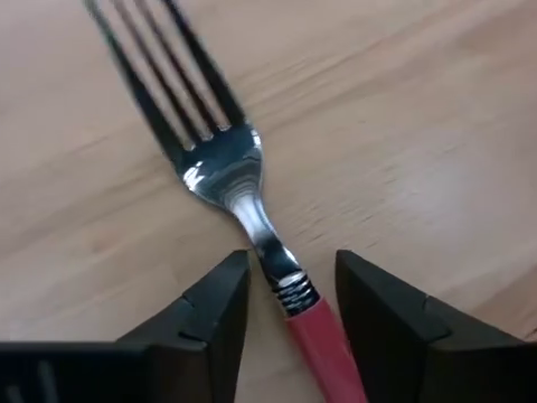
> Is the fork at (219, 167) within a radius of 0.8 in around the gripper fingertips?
No
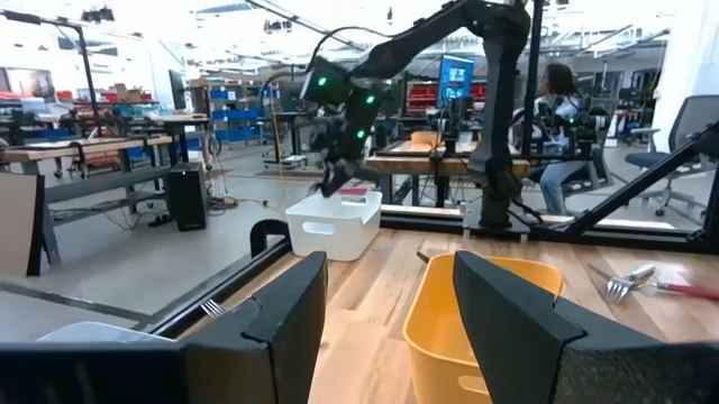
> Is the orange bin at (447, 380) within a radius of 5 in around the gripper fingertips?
No
